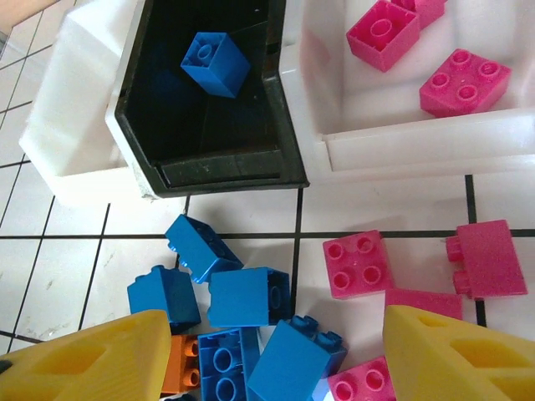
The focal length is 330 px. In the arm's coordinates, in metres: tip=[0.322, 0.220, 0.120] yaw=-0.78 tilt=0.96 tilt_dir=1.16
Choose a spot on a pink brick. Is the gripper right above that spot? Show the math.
Pink brick: at (466, 85)
Going straight down, the gripper lands at: (364, 333)
Offset right in the image ≈ 0.075 m
Offset up in the image ≈ 0.118 m
Image right, in the arm's axes = (cos(yaw), sin(yaw)) = (cos(-0.78), sin(-0.78)) = (0.711, -0.703)
Image up, in the arm's axes = (-sin(yaw), cos(yaw)) = (0.703, 0.711)
Move = offset right × image right + offset up × image up = 0.075 × (0.711, -0.703) + 0.118 × (0.703, 0.711) = (0.136, 0.031) m
Target = tip + move = (0.322, 0.220) + (0.136, 0.031) = (0.458, 0.251) m
Distance to move = √(0.136² + 0.031²) = 0.139 m
Lined up (within 0.02 m)? 0.139 ≥ 0.02, so no
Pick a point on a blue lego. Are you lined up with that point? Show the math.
Blue lego: at (214, 62)
Going straight down, the gripper lands at: (364, 333)
Offset right in the image ≈ -0.073 m
Offset up in the image ≈ 0.186 m
Image right, in the arm's axes = (cos(yaw), sin(yaw)) = (cos(-0.78), sin(-0.78)) = (0.711, -0.703)
Image up, in the arm's axes = (-sin(yaw), cos(yaw)) = (0.703, 0.711)
Move = offset right × image right + offset up × image up = -0.073 × (0.711, -0.703) + 0.186 × (0.703, 0.711) = (0.079, 0.184) m
Target = tip + move = (0.322, 0.220) + (0.079, 0.184) = (0.401, 0.404) m
Distance to move = √(0.079² + 0.184²) = 0.200 m
Lined up (within 0.02 m)? 0.200 ≥ 0.02, so no
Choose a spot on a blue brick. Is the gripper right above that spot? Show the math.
Blue brick: at (249, 296)
Going straight down, the gripper lands at: (364, 333)
Offset right in the image ≈ -0.054 m
Offset up in the image ≈ 0.020 m
Image right, in the arm's axes = (cos(yaw), sin(yaw)) = (cos(-0.78), sin(-0.78)) = (0.711, -0.703)
Image up, in the arm's axes = (-sin(yaw), cos(yaw)) = (0.703, 0.711)
Move = offset right × image right + offset up × image up = -0.054 × (0.711, -0.703) + 0.020 × (0.703, 0.711) = (-0.024, 0.052) m
Target = tip + move = (0.322, 0.220) + (-0.024, 0.052) = (0.298, 0.272) m
Distance to move = √((-0.024)² + 0.052²) = 0.057 m
Lined up (within 0.02 m)? 0.057 ≥ 0.02, so no
